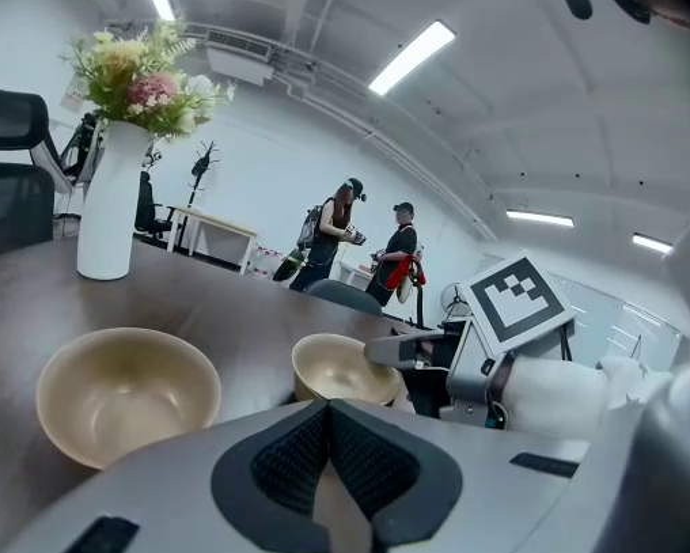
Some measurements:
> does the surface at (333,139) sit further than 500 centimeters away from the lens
Nope.
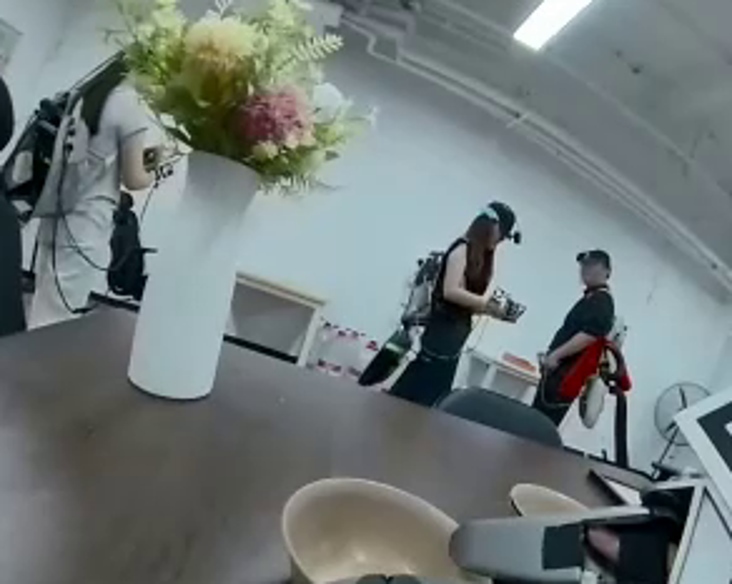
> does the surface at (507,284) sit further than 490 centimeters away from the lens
Nope.
